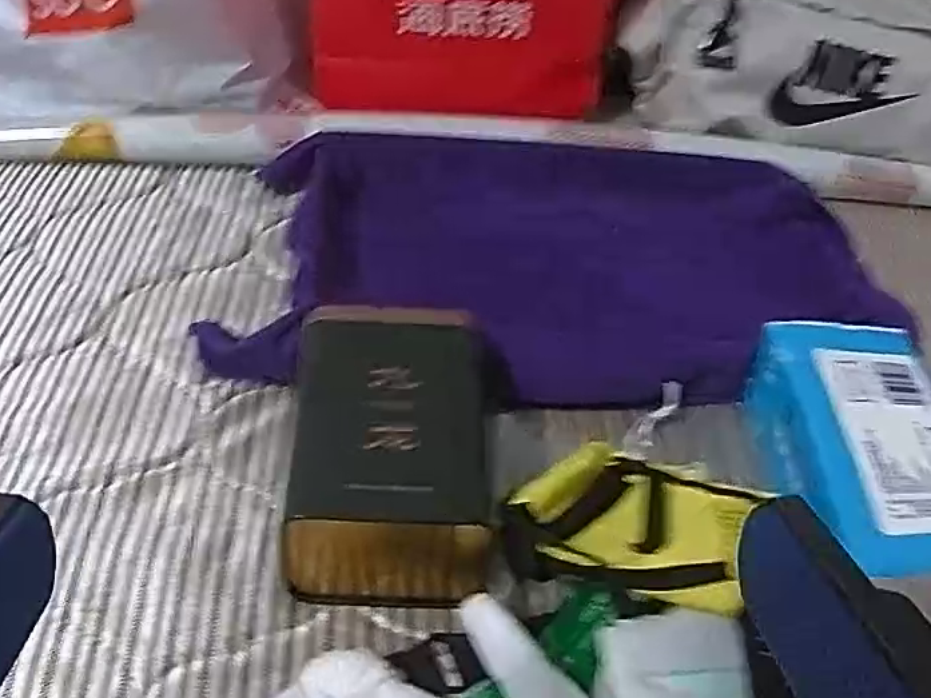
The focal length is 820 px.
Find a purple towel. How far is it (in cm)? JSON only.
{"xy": [575, 263], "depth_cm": 50.8}
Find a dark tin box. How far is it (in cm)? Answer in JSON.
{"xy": [390, 453], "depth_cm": 30.9}
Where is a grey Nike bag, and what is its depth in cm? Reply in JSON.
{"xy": [802, 63], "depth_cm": 57.9}
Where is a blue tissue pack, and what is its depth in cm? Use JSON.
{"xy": [882, 450], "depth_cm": 31.7}
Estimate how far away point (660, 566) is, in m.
0.258
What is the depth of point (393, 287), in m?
0.479
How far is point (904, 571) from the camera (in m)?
0.267
